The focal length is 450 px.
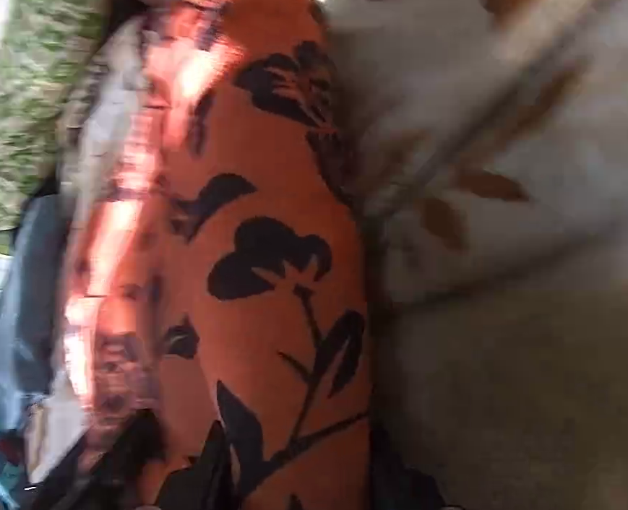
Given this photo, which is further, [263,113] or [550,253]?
[263,113]

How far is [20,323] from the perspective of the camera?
1.653 ft

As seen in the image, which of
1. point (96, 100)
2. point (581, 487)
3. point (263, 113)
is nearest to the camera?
point (581, 487)

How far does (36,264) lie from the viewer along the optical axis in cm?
55.8

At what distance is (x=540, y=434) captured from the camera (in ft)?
0.306

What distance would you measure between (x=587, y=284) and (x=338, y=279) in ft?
0.212

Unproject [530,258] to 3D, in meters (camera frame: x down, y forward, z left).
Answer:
(-0.001, 0.109, -0.058)

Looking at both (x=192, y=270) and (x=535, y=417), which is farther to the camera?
(x=192, y=270)

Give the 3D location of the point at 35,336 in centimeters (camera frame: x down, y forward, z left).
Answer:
(9.8, 50.0, 37.0)

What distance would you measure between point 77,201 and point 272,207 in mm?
574

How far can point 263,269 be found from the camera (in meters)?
0.111

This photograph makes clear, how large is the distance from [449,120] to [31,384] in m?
0.564

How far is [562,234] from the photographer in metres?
0.104

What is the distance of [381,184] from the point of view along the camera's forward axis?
15.7 cm

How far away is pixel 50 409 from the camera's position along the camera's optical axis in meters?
0.452

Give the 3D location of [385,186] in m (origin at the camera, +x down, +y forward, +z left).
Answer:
(-0.025, 0.155, -0.025)

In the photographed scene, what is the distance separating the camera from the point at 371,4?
0.630 feet

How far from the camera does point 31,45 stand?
1.587 feet

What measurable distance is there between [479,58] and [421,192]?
0.180ft

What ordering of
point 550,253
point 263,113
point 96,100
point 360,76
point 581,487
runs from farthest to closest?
point 96,100 > point 360,76 > point 263,113 > point 550,253 > point 581,487

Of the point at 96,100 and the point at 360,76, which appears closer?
the point at 360,76

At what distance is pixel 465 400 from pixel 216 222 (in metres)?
0.084

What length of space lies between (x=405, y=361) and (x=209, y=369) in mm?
59
